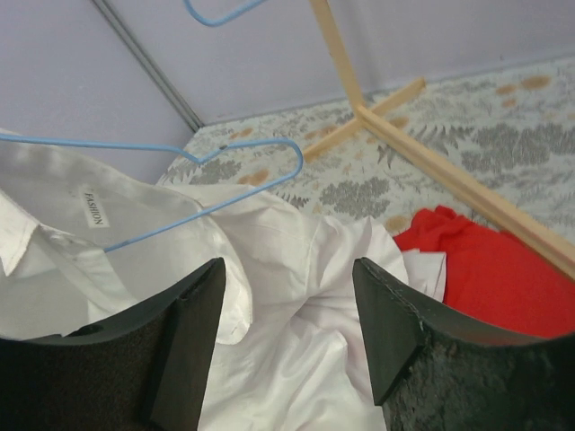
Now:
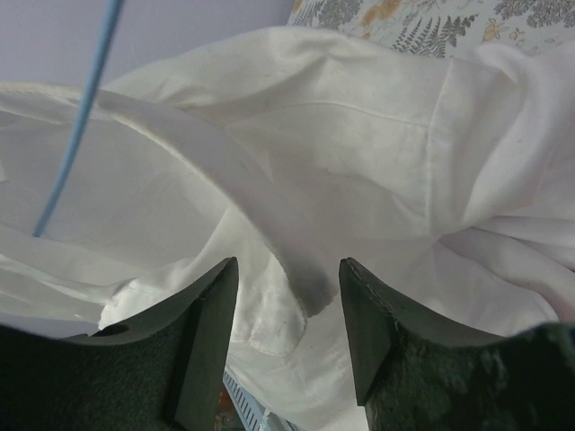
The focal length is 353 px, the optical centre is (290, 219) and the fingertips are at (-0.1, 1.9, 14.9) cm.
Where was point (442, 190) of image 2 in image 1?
[313, 270]
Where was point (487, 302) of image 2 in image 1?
[311, 340]
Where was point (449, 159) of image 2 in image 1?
[317, 257]
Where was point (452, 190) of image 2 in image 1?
[317, 271]
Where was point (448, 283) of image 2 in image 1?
[295, 334]
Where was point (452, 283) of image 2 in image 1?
[297, 334]
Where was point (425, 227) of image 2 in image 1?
[304, 290]
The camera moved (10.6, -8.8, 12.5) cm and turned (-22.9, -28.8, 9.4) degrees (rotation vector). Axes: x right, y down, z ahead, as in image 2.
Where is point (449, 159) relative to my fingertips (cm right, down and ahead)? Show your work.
Match in image 1: (317, 257)
Lens distortion: small
With the camera's turn undone = (317, 257) rotated by (22.9, 28.8, -9.4) degrees = (523, 79)
Shift in y = 79 - 159 = -80 px
Pixels from centre = 79 - 219 = -140 px
Depth = (focal length * move down - pixels from centre * move ahead) / shift = (353 * (-8.8) - (-140) * 12.5) / (-80) = (-3106.4 - (-1750)) / (-80) = -1356.4 / (-80) = 17.0 cm
Right of the camera = (x - centre x) * depth / focal length = (449 - 290) * 17.0 / 353 = 7.7 cm
Down from the camera = (y - centre y) * depth / focal length = (159 - 219) * 17.0 / 353 = -2.9 cm
From the fingertips = (right, down, depth) - fingertips = (7.7, -2.9, 17.0) - (-0.1, 1.9, 14.9) = (7.8, -4.8, 2.1) cm
Would the fingertips close on that exact spot? no
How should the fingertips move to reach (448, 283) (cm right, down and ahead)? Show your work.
Match in image 1: (295, 334)
Lens distortion: small
With the camera's turn undone = (295, 334) rotated by (22.9, 28.8, -9.4) degrees = (497, 174)
Shift in y = 174 - 283 = -109 px
Pixels from centre = 174 - 219 = -45 px
Depth = (focal length * move down - pixels from centre * move ahead) / shift = (353 * (-8.8) - (-45) * 12.5) / (-109) = (-3106.4 - (-562.5)) / (-109) = -2543.9 / (-109) = 23.3 cm
Right of the camera = (x - centre x) * depth / focal length = (448 - 290) * 23.3 / 353 = 10.4 cm
Down from the camera = (y - centre y) * depth / focal length = (283 - 219) * 23.3 / 353 = 4.2 cm
From the fingertips = (right, down, depth) - fingertips = (10.4, 4.2, 23.3) - (-0.1, 1.9, 14.9) = (10.5, 2.3, 8.4) cm
Would the fingertips close on that exact spot? no
